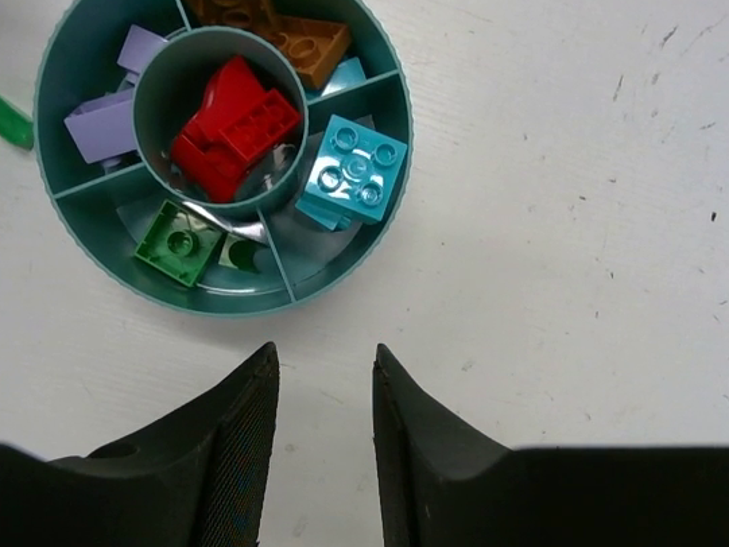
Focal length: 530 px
Work out how far pixel (307,72) is from the camera's viewpoint. A rough figure will do.
9 inches
Say whether pixel (625,76) sits closer to the lens than pixel (2,131) does.
no
What is the depth value of pixel (77,438)? A rough figure will do.
12 inches
How far off is pixel (454,23) from whoever took this picture? A rough figure will do.
12 inches
How far away from the viewer does pixel (619,297) sit? A rough figure will do.
13 inches
From where this photo was taken, how far away is pixel (124,402)? A rough figure will do.
12 inches
Can you measure pixel (124,402) to pixel (454,23)? A rough figure will do.
12 inches
